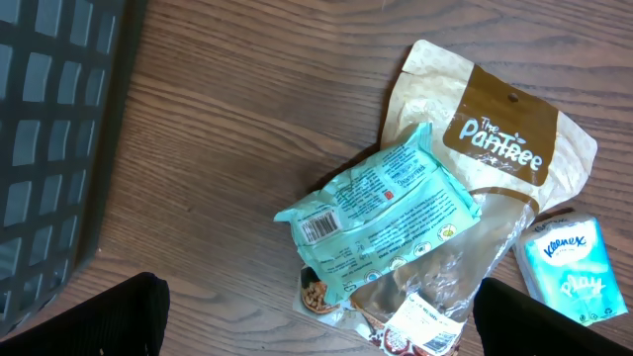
Determine the left-right offset of the brown PanTree pouch seen at (517, 152) from the fingertips. Reply in plain English.
Answer: Around 12.9 cm to the right.
If we only count the gripper's forward direction, how far is the teal packet seen at (394, 206) from the fingertips? Reply in plain English.
Answer: Estimated 11.4 cm.
the small Kleenex pack seen at (559, 247) less than 40 cm from the end effector fingertips
Answer yes or no.
Answer: yes
